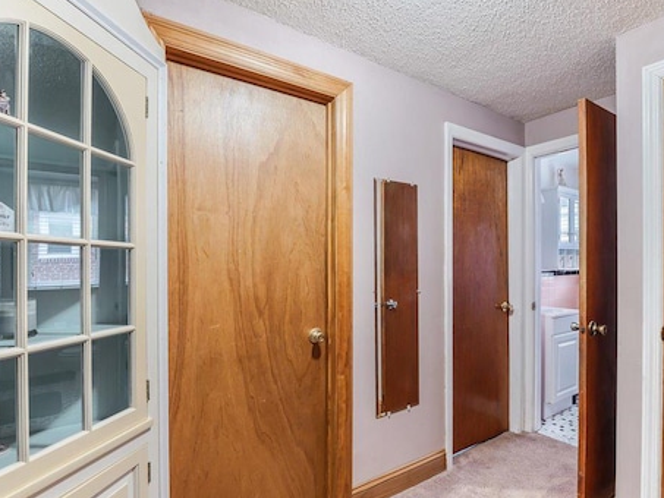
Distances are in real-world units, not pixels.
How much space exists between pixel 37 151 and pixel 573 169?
4163 millimetres

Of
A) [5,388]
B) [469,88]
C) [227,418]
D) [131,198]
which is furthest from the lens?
[469,88]

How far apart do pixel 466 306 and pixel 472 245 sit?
423 millimetres

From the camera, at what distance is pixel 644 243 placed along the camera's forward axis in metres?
1.61

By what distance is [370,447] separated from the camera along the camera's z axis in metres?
2.03

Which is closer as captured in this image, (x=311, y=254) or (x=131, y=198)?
(x=131, y=198)

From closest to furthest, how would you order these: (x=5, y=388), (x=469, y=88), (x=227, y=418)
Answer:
(x=5, y=388) → (x=227, y=418) → (x=469, y=88)

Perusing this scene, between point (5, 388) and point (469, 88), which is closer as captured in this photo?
point (5, 388)

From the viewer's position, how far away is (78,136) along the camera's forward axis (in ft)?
4.14

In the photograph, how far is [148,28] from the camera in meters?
1.51

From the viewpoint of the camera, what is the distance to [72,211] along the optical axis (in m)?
1.25

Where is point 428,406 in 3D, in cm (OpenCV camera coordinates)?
(57, 92, 227)

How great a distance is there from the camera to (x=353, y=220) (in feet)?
6.61

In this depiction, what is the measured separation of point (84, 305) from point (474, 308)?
2238 mm

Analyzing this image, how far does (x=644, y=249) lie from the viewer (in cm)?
161

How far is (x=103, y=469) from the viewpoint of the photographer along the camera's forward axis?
1235 millimetres

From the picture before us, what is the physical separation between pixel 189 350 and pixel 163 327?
0.57 feet

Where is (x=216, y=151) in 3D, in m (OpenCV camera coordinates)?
(-0.46, -0.39, 1.77)

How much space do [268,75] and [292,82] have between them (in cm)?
11

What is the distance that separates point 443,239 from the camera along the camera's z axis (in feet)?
7.78

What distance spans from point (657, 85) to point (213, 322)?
2.13 meters

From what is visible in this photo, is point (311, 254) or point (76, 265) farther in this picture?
point (311, 254)

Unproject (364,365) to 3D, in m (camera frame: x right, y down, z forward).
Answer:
(0.17, 0.60, 2.03)
